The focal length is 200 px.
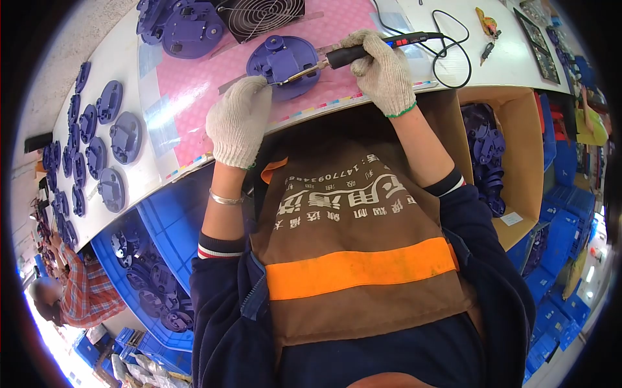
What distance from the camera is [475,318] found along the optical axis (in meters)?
0.116

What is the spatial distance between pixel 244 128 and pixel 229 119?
0.022m

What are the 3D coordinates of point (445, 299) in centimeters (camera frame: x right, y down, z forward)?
(12.0, 9.2, 14.0)

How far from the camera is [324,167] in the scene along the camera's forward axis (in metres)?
0.364

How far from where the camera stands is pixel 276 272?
0.200m

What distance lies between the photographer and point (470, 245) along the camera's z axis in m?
0.192

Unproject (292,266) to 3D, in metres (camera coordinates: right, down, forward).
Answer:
(-0.025, 0.069, 0.201)

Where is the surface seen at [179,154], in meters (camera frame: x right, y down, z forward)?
(-0.239, -0.080, 0.280)

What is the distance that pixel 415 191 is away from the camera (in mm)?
286

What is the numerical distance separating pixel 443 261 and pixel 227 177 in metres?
0.282

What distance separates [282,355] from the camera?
0.454 feet

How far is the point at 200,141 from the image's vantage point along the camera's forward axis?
0.277 m

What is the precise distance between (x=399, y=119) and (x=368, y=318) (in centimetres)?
25.4

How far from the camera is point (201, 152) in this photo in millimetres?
282

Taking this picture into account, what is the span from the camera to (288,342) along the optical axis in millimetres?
145

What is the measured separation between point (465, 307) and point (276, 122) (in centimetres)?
32.9
